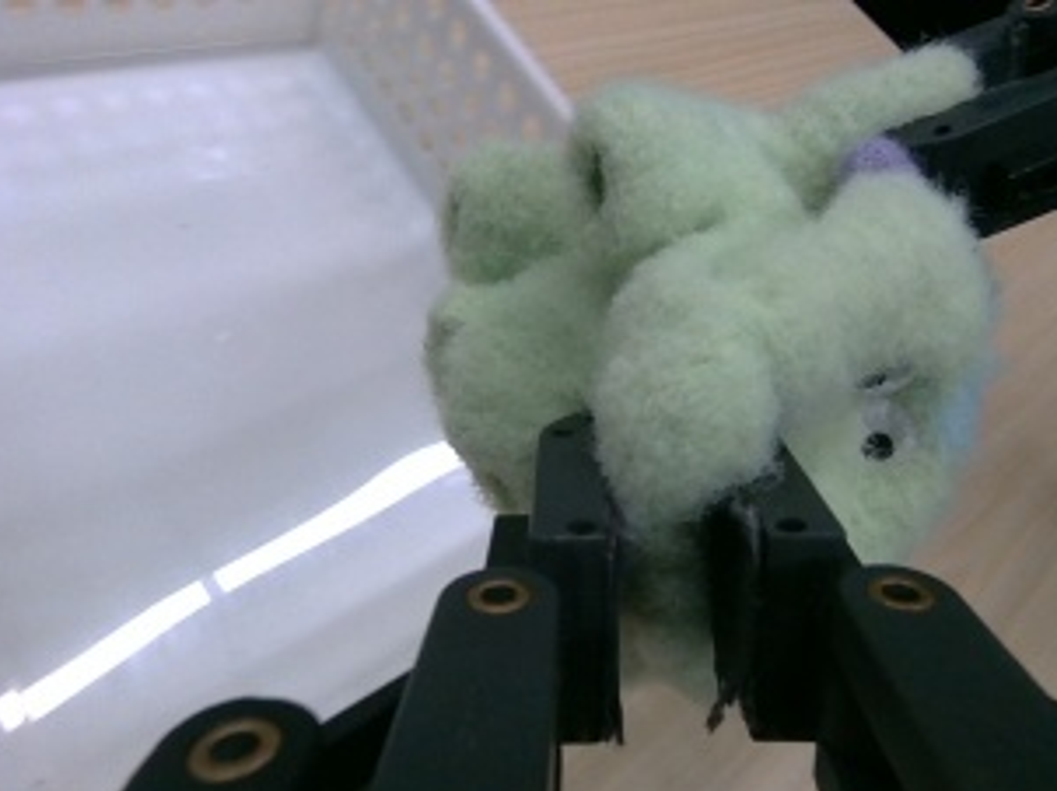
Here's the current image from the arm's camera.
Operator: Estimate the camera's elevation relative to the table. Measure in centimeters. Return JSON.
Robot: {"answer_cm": 22.8}
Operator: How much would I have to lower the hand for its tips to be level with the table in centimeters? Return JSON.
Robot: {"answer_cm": 13.7}
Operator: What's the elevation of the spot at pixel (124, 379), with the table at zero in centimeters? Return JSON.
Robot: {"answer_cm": 0.0}
